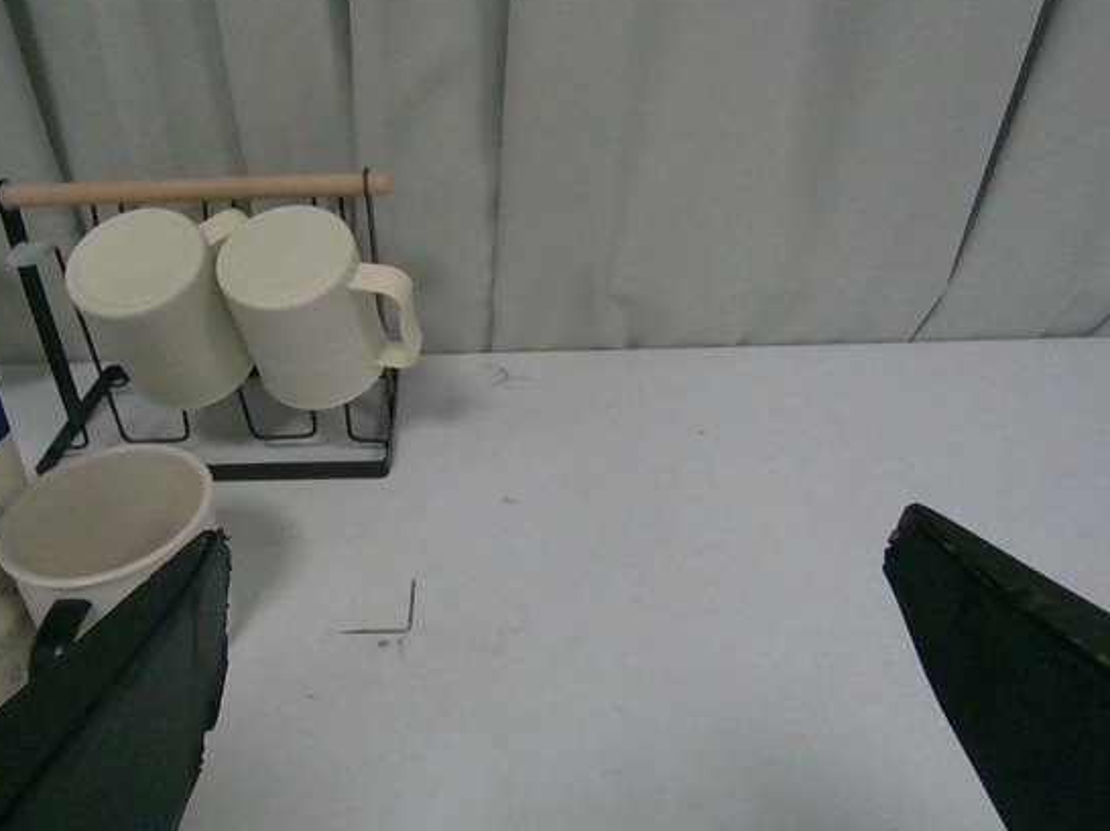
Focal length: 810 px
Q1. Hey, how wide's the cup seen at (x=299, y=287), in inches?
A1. 3.4 in

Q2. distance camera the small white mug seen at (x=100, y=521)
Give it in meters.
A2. 0.413 m

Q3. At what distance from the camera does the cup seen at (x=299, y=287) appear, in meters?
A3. 0.417 m

